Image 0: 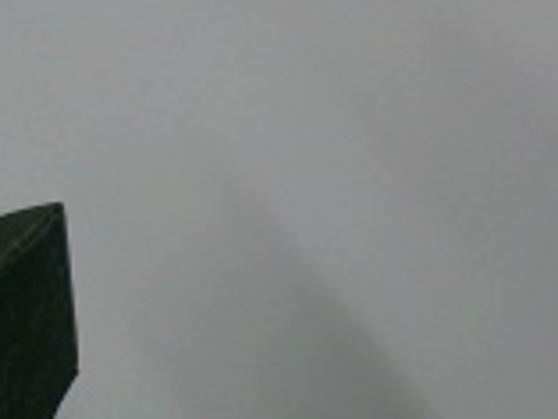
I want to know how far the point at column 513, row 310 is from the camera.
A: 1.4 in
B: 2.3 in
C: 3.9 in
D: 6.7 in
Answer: D
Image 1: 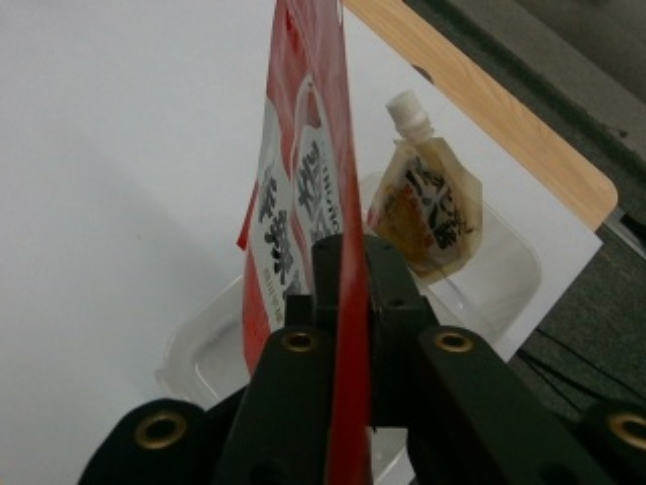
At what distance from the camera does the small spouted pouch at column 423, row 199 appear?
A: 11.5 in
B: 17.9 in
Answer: A
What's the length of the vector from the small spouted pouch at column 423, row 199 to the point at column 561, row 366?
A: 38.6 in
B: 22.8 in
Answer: A
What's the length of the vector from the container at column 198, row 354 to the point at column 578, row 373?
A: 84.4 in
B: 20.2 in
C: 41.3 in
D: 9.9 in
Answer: C
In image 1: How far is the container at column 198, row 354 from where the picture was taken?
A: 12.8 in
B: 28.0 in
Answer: A
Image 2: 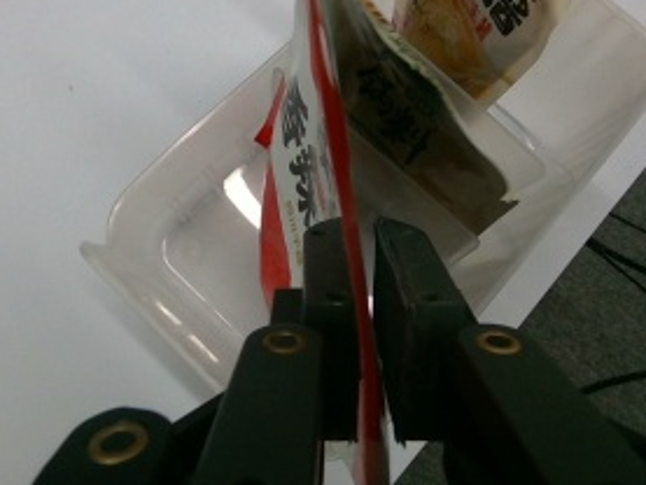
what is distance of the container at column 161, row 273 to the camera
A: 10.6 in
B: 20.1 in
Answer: A
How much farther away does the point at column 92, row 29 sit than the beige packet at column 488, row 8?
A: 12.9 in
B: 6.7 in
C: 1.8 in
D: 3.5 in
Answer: D
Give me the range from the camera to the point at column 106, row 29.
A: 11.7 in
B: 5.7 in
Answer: A
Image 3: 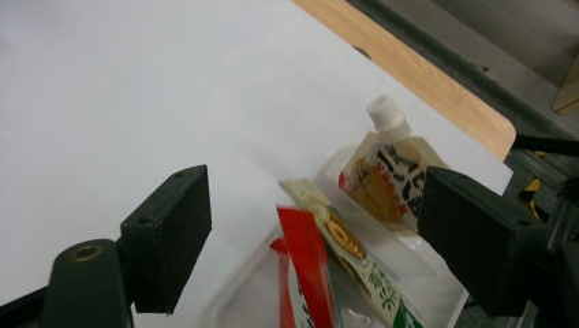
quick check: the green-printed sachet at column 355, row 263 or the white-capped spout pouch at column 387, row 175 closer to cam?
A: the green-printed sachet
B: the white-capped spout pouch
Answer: A
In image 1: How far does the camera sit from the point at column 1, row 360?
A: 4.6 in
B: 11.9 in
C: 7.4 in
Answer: B
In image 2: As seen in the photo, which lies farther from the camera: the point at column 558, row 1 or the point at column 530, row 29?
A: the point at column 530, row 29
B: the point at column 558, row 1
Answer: A
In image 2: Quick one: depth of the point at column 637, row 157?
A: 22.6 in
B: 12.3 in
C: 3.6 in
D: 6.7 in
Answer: B
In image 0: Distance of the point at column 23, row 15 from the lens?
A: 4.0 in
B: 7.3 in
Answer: B
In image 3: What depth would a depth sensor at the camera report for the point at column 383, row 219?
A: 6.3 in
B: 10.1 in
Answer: B
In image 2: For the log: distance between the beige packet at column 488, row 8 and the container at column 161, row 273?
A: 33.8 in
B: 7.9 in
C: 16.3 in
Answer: B
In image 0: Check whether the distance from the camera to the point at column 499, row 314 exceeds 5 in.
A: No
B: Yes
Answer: B
